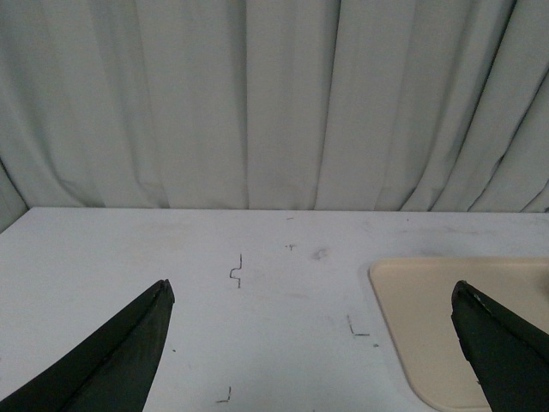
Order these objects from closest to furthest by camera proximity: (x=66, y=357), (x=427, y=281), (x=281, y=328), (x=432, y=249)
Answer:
(x=66, y=357)
(x=281, y=328)
(x=427, y=281)
(x=432, y=249)

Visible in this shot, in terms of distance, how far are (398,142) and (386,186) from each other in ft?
0.279

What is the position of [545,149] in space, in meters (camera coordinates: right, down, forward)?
(0.434, -0.098, 0.543)

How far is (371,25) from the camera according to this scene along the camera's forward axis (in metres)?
0.433

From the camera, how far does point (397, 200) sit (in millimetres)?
616

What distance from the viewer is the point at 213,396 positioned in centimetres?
32.9

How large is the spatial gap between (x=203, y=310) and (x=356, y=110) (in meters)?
0.347

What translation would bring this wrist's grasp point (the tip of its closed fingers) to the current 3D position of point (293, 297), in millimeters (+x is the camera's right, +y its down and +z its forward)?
(17, 90, 343)

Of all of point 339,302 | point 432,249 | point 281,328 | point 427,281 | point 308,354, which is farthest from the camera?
point 432,249

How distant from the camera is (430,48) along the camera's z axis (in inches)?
18.19

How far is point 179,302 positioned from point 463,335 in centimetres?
38.9

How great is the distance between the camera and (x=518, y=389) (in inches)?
3.03

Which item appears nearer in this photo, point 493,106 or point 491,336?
point 491,336

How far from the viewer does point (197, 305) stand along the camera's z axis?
42.9 centimetres

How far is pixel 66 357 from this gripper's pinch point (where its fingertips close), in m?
0.061

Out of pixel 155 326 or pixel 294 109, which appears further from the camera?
pixel 294 109

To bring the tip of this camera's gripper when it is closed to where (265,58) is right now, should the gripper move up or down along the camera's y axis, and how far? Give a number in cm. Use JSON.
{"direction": "up", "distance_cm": 22.6}

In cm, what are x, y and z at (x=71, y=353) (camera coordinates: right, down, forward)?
(-4.2, 2.9, 7.0)

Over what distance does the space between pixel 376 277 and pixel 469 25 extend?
353 millimetres

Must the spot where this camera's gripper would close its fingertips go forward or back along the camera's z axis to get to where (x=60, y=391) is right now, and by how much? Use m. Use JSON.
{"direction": "back", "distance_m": 0.041}

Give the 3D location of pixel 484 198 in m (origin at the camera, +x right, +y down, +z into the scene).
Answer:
(0.375, -0.022, 0.607)

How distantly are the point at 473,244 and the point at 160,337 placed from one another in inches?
22.80

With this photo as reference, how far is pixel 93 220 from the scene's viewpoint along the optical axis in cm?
59.1

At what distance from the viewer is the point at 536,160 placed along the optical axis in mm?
553

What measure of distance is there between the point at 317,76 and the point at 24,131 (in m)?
0.448

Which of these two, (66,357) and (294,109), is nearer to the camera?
(66,357)

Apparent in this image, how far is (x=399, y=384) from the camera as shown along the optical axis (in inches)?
13.49
